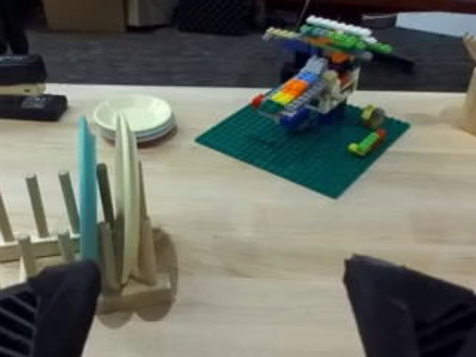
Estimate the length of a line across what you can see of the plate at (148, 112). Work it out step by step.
Physical size: about 8.0 cm
Edges: (94, 114), (171, 114)
Size in pixels = 171 - 94 = 77 px
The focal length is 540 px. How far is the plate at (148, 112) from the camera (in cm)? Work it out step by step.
Distance = focal length * physical size / size in pixels = 540 * 8.0 / 77 = 56.1 cm
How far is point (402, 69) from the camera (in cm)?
262.8
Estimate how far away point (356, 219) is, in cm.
45.4
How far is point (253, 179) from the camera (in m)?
0.499
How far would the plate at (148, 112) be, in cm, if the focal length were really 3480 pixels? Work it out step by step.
Distance = focal length * physical size / size in pixels = 3480 * 8.0 / 77 = 361.6 cm
